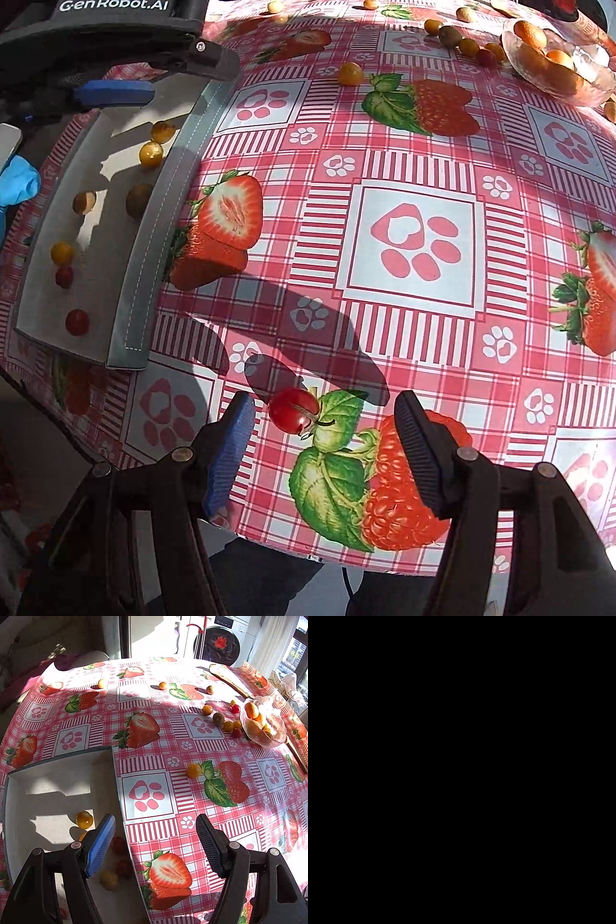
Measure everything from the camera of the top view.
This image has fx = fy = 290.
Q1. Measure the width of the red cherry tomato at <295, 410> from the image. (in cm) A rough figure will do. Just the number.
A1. 2

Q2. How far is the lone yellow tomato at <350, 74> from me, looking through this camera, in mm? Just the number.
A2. 161

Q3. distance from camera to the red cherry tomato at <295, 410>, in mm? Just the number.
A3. 120

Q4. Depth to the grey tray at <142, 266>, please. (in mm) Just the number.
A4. 148

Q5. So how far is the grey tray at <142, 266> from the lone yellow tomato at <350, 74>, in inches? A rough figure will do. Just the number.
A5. 8

